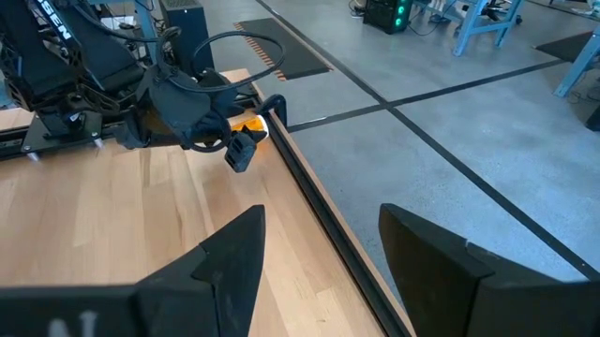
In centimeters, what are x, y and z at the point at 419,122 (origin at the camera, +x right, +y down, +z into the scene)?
(80.7, -29.9, 201.5)

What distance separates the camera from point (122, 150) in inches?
22.40

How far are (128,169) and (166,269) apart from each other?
540mm

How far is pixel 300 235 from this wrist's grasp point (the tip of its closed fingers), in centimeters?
33.2

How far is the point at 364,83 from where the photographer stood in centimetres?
244.4

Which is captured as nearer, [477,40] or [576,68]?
[576,68]

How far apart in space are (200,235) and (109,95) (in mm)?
216

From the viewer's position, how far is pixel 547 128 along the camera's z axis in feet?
6.347

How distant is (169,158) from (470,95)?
2.381 meters

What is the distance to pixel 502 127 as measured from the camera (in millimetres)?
1951

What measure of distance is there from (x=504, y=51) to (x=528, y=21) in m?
1.065

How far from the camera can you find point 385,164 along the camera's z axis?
1716 millimetres

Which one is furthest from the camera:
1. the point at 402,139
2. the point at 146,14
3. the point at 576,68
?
the point at 576,68

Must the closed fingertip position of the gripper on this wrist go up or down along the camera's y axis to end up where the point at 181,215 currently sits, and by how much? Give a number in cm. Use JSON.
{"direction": "down", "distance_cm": 5.5}

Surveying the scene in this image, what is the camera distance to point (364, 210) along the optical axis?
1467 millimetres

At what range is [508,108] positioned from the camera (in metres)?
2.139

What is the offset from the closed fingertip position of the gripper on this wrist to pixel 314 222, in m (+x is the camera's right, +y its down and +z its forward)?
(0.014, 0.063, 0.340)

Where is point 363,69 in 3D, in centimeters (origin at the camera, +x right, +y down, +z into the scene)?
(56.6, -84.7, 263.7)

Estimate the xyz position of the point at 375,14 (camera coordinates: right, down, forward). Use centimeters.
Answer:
(85.9, -169.7, 335.7)

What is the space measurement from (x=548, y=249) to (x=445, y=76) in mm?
1675

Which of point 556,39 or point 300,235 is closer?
point 300,235

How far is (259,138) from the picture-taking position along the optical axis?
510 millimetres

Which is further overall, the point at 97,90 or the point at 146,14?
the point at 146,14

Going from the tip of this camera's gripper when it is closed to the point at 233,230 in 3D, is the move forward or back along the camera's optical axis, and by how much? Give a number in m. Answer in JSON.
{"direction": "back", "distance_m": 0.027}

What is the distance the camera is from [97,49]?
0.358m

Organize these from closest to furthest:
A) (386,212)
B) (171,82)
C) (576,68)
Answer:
1. (386,212)
2. (171,82)
3. (576,68)

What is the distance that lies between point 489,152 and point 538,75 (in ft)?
4.432
